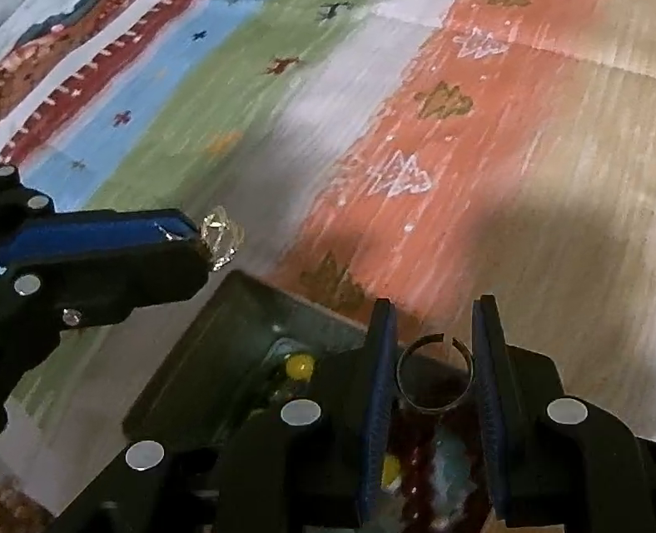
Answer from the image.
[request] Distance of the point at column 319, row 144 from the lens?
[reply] 0.339m
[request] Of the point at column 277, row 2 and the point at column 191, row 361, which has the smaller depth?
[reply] the point at column 191, row 361
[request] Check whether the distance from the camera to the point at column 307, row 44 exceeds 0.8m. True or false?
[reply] false
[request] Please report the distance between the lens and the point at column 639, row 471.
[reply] 0.061m
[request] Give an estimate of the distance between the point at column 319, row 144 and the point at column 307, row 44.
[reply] 0.121m
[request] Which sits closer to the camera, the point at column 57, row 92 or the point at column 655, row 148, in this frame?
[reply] the point at column 655, row 148
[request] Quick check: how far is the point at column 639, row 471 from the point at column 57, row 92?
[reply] 0.580m
